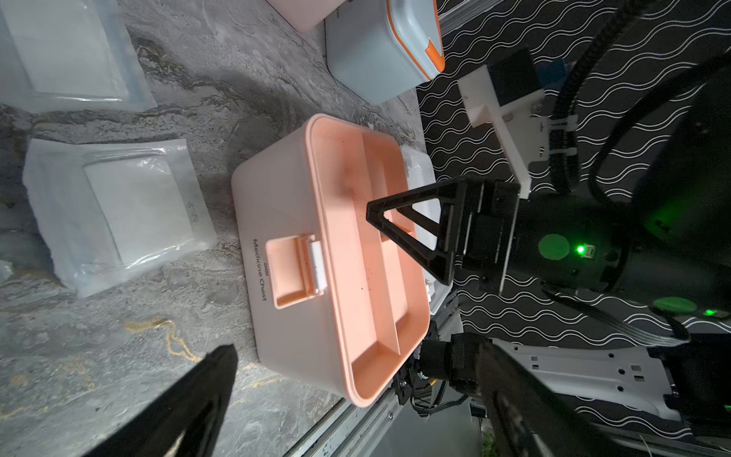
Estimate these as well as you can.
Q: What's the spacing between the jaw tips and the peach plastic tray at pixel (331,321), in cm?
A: roughly 9.7 cm
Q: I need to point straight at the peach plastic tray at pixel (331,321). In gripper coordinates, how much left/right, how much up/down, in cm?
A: left 2.1 cm / down 6.0 cm
